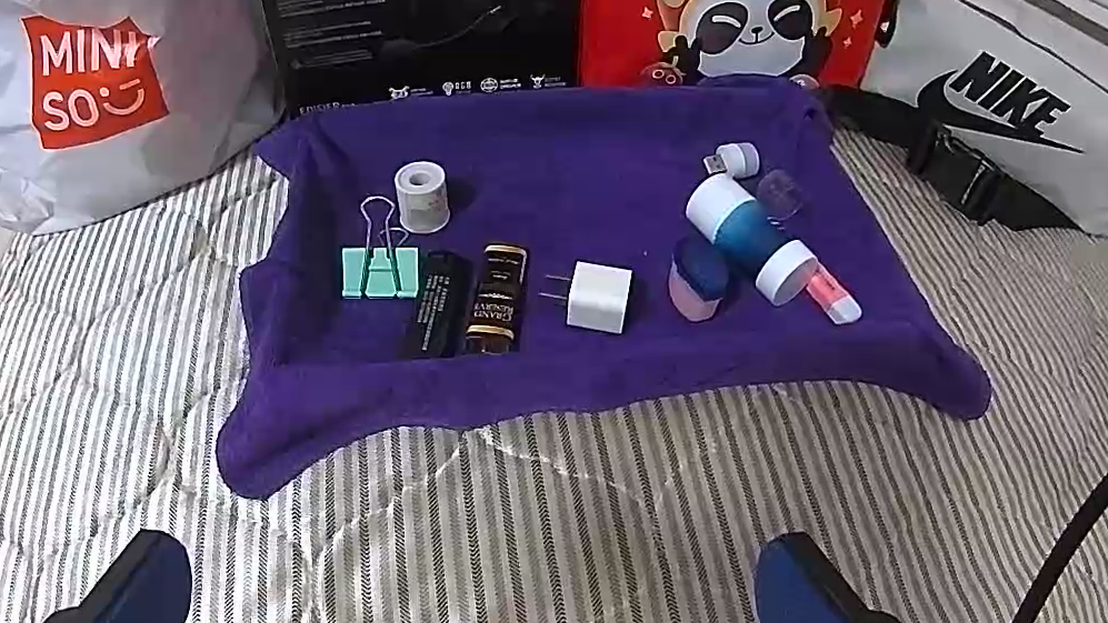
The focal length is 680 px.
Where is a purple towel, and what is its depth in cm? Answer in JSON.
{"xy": [597, 371], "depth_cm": 29.8}
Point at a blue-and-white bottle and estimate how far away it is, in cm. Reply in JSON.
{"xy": [745, 239], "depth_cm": 33.9}
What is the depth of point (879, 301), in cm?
32.4
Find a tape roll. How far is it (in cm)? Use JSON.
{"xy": [422, 191], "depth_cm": 37.0}
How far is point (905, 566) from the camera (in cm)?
25.9
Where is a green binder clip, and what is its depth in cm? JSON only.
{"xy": [380, 270], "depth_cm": 35.9}
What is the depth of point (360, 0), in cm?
39.4
